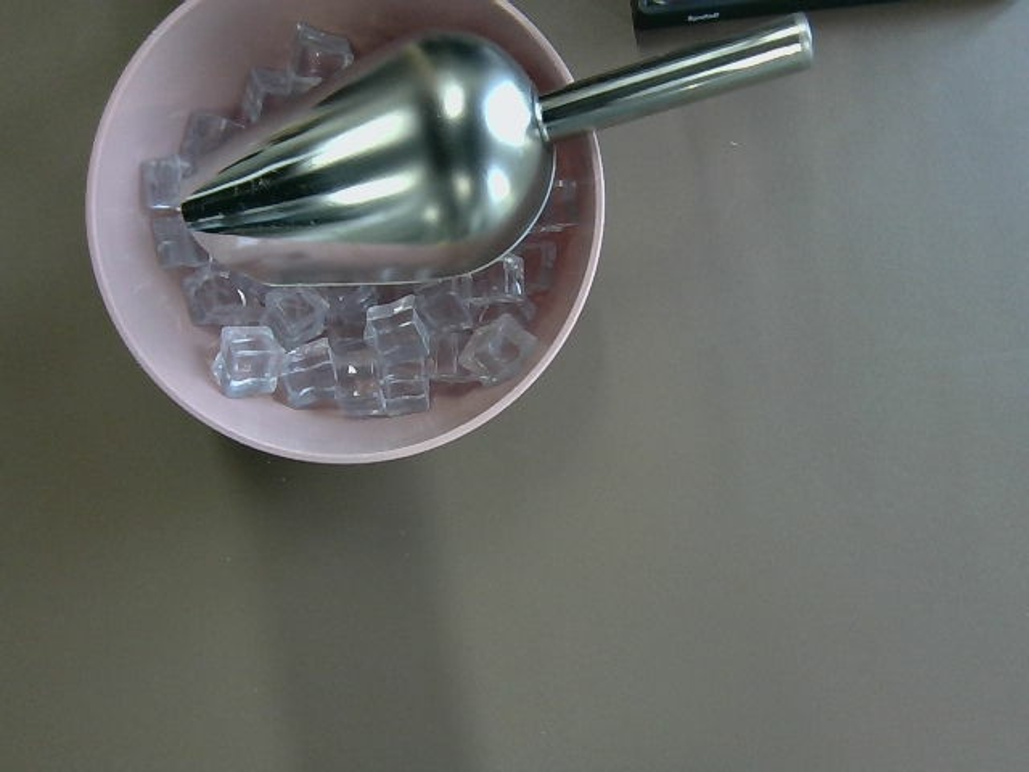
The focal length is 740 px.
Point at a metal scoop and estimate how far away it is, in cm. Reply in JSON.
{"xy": [409, 169], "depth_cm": 27.2}
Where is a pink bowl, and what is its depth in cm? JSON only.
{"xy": [190, 65], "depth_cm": 30.2}
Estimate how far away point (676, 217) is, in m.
0.378
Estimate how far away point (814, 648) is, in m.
0.375
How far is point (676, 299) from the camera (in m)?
0.378
